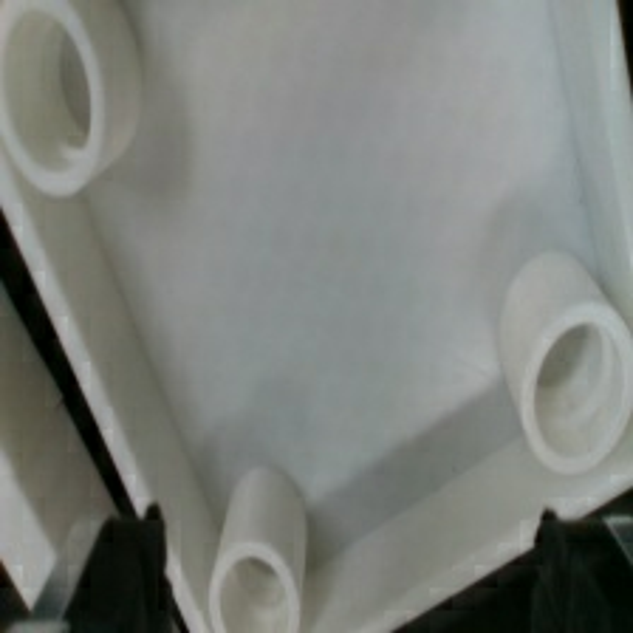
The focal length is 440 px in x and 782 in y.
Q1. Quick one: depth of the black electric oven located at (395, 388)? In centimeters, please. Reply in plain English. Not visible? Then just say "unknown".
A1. unknown

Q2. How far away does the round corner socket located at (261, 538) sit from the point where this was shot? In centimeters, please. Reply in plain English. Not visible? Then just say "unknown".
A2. I'd estimate 16.9cm.

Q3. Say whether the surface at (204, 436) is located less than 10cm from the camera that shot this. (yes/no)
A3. No.

